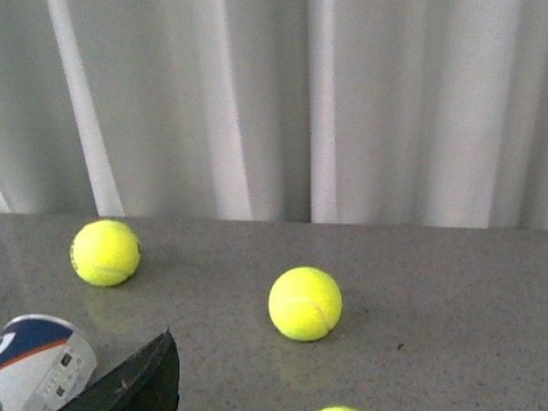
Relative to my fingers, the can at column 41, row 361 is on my left.
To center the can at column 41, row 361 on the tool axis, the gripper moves 23.5 centimetres to the left and 20.8 centimetres down.
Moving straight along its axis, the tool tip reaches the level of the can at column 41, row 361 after 21.5 centimetres.
